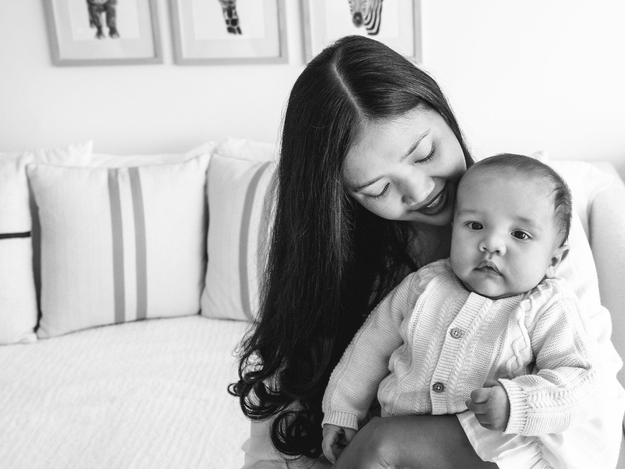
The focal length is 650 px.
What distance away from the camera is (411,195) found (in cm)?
102

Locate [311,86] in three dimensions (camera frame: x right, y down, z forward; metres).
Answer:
(0.00, -0.23, 1.02)

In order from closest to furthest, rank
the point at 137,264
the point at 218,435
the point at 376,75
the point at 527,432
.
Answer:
the point at 527,432 → the point at 376,75 → the point at 218,435 → the point at 137,264

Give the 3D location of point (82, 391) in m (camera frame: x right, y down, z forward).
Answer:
(-0.69, 0.47, 1.95)

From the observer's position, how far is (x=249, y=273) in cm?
222

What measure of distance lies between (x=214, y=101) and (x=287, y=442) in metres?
1.77

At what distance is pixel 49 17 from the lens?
2.58 meters

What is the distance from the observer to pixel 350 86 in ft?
3.29

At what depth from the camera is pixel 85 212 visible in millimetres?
2244

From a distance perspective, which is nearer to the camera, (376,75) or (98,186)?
(376,75)

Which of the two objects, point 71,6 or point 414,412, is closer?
point 414,412

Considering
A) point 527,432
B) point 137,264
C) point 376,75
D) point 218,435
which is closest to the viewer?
point 527,432

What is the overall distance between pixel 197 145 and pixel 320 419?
1752 mm

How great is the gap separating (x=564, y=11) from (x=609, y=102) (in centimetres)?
36

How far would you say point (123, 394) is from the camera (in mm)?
1918

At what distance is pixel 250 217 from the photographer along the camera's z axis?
7.23ft

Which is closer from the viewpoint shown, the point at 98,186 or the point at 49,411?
the point at 49,411

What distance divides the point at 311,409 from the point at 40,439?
993 millimetres

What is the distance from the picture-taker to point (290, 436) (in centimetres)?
112

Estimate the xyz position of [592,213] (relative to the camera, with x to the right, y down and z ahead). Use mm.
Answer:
(842, -64, 1965)

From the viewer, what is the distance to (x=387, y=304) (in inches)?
41.4

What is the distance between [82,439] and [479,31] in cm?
186

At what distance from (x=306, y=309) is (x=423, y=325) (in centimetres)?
23
